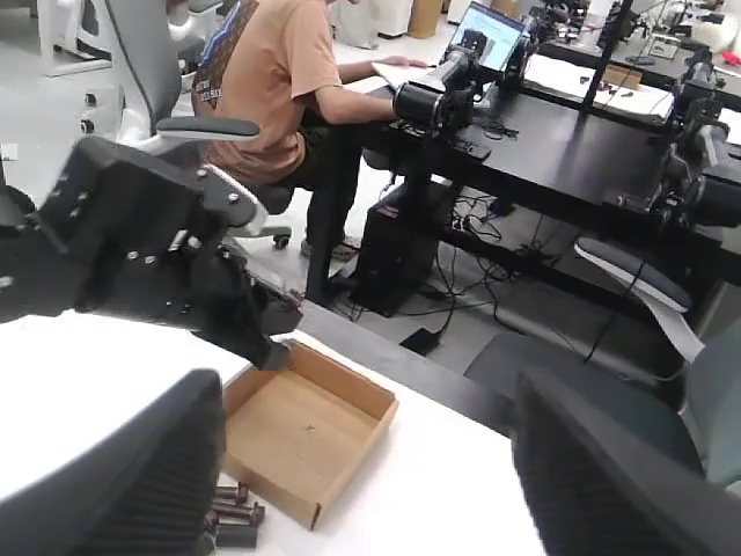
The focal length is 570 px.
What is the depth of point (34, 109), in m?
2.78
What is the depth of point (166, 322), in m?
0.38
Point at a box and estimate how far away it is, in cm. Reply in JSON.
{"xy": [278, 496], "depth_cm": 50.4}
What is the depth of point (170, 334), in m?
0.68
